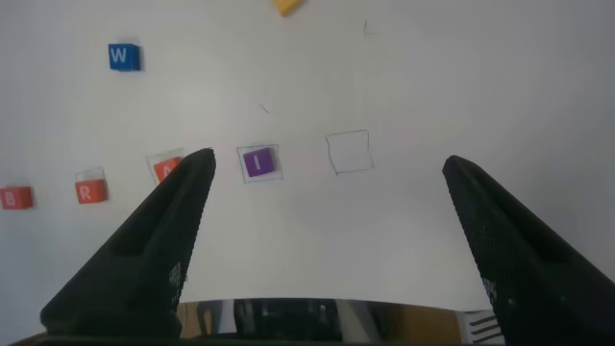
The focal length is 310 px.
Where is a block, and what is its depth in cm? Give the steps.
Position in the image: (125, 59)
Edge pixels: (110, 57), (139, 57)
Span in pixels = 139 - 110 = 29 px
Physical span ≈ 3.3 cm
Distance = focal length * physical span / span in pixels = 310 * 3.3 / 29 = 35.3 cm
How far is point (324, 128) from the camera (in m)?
0.373
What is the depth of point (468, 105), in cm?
35.2
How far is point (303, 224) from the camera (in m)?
0.395
